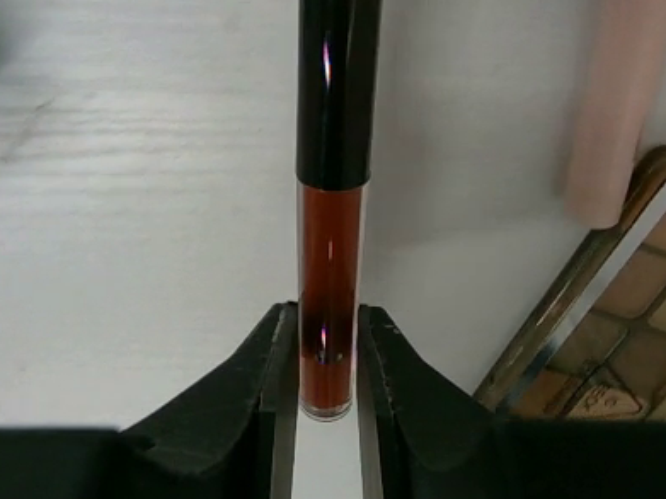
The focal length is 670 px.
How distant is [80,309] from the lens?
0.579 ft

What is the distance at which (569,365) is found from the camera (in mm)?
175

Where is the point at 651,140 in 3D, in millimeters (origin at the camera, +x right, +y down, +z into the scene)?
(69, -24, 145)

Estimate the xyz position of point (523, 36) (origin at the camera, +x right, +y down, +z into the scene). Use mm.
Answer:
(38, -42, 132)

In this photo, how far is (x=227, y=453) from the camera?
6.4cm

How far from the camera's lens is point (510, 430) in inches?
1.43

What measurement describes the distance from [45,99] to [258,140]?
4.6 cm

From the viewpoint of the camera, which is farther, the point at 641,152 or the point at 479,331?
the point at 479,331

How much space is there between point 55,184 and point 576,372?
138mm

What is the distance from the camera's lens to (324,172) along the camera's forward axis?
11.6 cm

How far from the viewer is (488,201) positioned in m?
0.154

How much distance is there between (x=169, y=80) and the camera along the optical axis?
13.9cm

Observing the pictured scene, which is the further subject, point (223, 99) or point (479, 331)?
point (479, 331)

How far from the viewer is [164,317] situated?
0.581 feet

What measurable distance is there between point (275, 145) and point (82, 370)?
0.301 ft

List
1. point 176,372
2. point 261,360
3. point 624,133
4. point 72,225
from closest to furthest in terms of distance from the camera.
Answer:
point 261,360
point 624,133
point 72,225
point 176,372

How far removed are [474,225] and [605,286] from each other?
3.5 cm

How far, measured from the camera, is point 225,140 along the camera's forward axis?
0.147 m

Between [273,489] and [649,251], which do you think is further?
[649,251]

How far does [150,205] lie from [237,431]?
0.297 ft

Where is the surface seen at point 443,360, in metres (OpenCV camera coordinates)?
(0.030, 0.030, 0.183)

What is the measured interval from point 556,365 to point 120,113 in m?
0.124

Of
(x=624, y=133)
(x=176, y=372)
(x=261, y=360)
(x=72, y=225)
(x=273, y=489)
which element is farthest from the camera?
(x=176, y=372)
